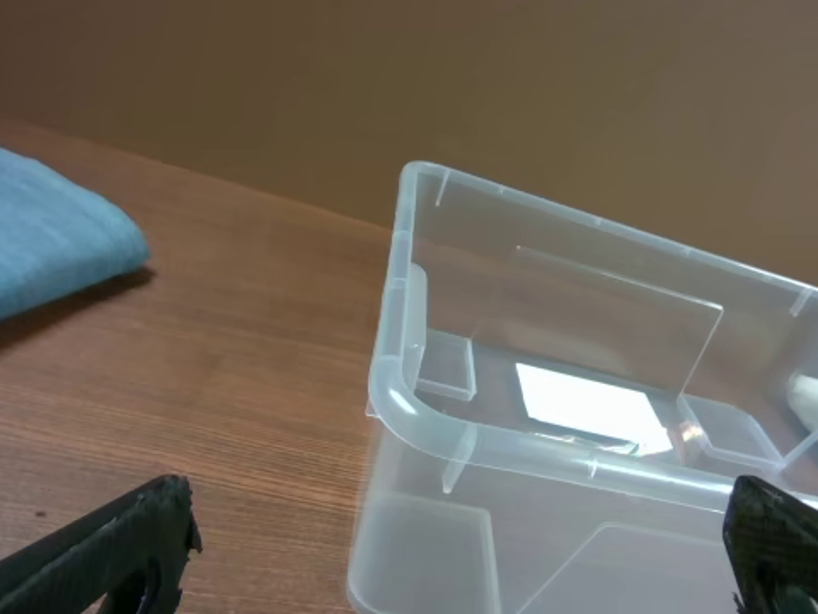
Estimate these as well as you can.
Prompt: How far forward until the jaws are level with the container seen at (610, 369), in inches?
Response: 13.4

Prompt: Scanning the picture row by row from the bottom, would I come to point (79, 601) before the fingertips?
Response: yes

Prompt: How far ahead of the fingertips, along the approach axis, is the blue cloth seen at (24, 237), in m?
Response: 0.243

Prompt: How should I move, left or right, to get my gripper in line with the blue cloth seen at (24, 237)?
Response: left

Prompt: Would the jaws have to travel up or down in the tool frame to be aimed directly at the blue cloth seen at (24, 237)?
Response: down

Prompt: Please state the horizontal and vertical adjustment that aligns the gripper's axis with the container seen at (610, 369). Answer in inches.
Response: right: 5.1 and down: 7.4

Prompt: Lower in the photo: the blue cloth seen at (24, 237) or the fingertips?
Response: the fingertips

